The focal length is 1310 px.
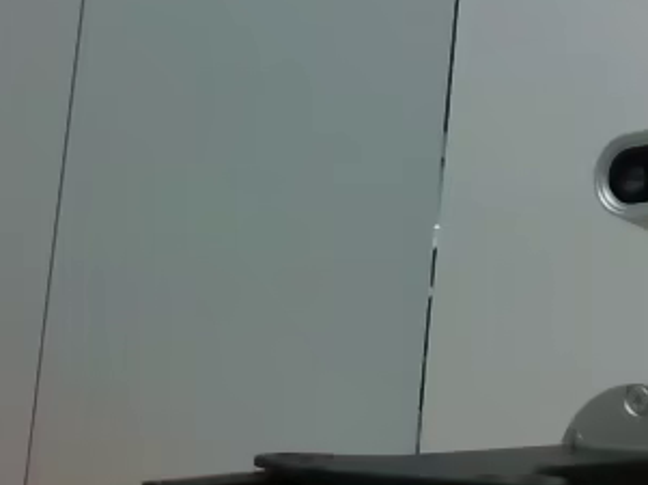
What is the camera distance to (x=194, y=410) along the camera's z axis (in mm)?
727

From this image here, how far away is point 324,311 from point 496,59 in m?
0.256

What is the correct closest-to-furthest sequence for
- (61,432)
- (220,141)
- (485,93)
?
(61,432) < (220,141) < (485,93)

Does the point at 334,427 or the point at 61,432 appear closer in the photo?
the point at 61,432

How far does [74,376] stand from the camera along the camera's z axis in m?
0.631

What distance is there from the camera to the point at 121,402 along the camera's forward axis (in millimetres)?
665

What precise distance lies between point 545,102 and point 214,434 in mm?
377

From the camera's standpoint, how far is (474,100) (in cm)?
99.1

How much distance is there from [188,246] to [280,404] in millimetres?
144

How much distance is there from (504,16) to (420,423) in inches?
12.09

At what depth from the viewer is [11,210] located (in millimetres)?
586

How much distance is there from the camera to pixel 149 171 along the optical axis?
679 mm

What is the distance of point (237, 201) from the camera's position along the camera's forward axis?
75.7cm

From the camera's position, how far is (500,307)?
966 mm

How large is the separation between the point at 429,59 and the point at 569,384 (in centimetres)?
25.3

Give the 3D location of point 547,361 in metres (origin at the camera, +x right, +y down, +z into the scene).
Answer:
(0.155, 0.082, 0.945)

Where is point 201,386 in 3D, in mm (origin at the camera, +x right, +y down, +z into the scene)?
(-68, 81, 730)

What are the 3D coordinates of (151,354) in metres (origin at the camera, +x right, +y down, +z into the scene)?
(-0.090, 0.059, 0.687)

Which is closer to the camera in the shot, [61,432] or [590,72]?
[61,432]

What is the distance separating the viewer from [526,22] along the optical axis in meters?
0.978

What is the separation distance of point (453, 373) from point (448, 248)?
9.2 centimetres

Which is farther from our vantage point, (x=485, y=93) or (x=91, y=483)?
(x=485, y=93)

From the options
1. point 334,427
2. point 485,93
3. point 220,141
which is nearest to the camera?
point 220,141
